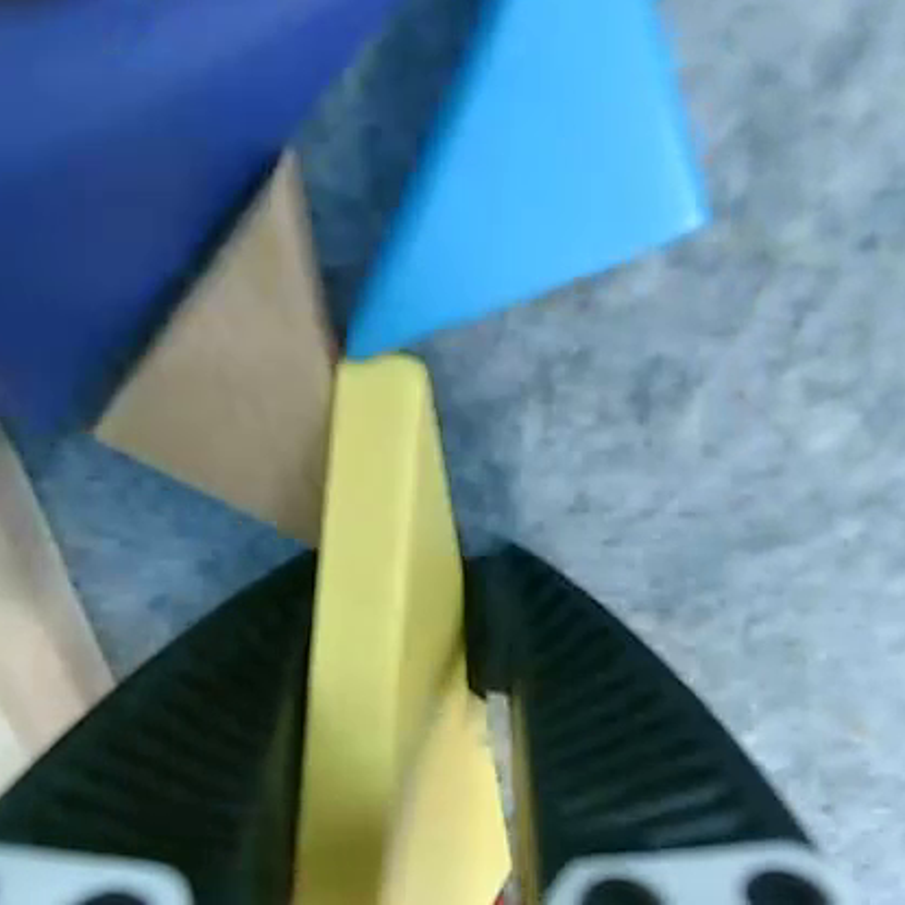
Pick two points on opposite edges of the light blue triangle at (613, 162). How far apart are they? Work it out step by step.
True size ≈ 2.3 cm
Endpoints: (454, 94), (704, 201)
Apparent size = sqrt((704 - 454)^2 + (201 - 94)^2) = 272 px
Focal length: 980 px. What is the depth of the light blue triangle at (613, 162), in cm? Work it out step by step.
Depth = focal length * true size / apparent size = 980 * 2.3 / 272 = 8.3 cm
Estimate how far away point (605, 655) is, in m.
0.100
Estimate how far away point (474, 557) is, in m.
0.116
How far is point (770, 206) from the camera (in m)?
0.093
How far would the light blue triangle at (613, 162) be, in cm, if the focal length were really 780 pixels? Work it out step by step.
Depth = focal length * true size / apparent size = 780 * 2.3 / 272 = 6.6 cm
